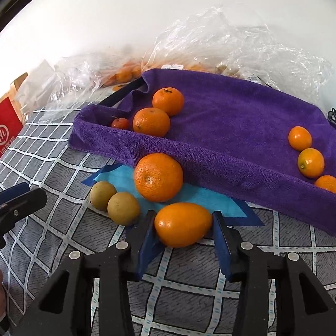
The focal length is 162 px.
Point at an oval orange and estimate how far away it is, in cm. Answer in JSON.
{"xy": [183, 223], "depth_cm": 9.8}
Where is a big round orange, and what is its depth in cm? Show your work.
Location: (157, 177)
Edges: (157, 152), (159, 202)
Span in pixels = sqrt((159 - 157)^2 + (202 - 152)^2) = 50 px
Real span ≈ 3.8 cm
Distance from the camera = focal length * real span / span in pixels = 162 * 3.8 / 50 = 12.3 cm
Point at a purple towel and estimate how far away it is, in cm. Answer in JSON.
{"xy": [233, 131], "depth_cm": 18.7}
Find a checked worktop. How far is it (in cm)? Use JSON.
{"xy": [193, 291], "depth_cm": 8.9}
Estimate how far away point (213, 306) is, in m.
0.081
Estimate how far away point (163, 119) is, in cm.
16.5
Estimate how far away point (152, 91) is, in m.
0.246
